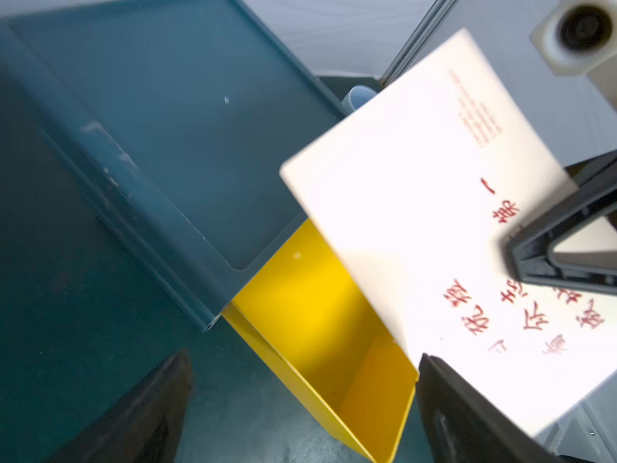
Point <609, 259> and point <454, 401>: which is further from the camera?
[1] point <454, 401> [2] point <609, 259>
[2]
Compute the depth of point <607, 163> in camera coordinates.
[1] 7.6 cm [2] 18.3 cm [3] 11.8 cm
[3]
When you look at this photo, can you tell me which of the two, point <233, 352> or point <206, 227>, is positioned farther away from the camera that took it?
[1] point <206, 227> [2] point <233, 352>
[2]
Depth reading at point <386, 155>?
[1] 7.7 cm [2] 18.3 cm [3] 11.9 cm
[3]
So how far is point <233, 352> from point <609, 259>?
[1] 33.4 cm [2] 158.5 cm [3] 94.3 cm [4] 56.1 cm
[1]
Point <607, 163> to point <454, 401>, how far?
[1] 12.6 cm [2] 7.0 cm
[1]
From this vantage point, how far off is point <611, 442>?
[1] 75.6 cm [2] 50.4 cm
[2]
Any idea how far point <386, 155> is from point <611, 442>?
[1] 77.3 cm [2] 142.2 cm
[1]
